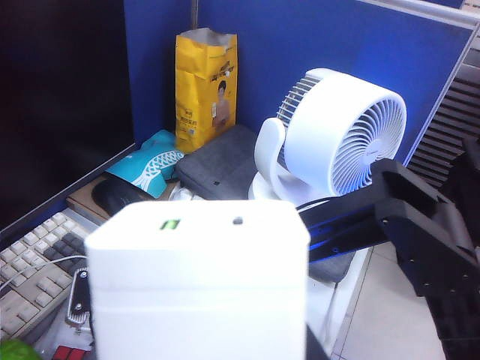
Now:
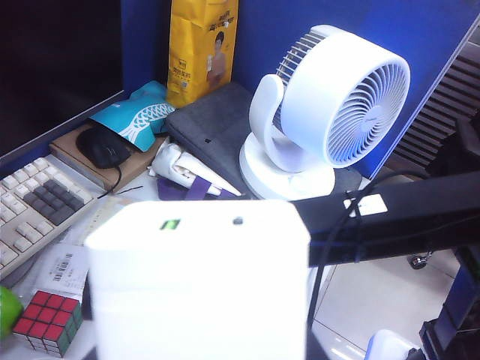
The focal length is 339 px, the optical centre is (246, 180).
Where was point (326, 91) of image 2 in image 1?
[325, 130]
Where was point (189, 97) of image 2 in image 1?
[197, 142]
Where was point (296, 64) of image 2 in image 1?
[295, 107]
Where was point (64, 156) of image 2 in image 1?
[81, 209]
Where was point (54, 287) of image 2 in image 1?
[75, 341]
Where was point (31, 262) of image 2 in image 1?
[51, 317]
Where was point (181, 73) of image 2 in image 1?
[188, 121]
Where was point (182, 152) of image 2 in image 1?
[193, 196]
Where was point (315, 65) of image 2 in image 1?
[313, 106]
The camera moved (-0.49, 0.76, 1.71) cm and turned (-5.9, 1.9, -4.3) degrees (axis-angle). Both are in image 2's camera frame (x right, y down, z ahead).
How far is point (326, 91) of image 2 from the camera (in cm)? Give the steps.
Match in image 1: (325, 130)
Lens distortion: small
Corrected for the turn = (325, 130) rotated by (5.9, -1.9, 4.3) degrees = (320, 100)
Parallax in y = 100 - 91 = 9 px, too small to triangulate
Depth by eye ≈ 48.2 cm
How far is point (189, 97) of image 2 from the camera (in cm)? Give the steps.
Match in image 1: (197, 142)
Lens distortion: small
Corrected for the turn = (197, 142) rotated by (5.9, -1.9, 4.3) degrees = (189, 102)
Parallax in y = 102 - 97 = 5 px, too small to triangulate
Depth by eye ≈ 80.5 cm
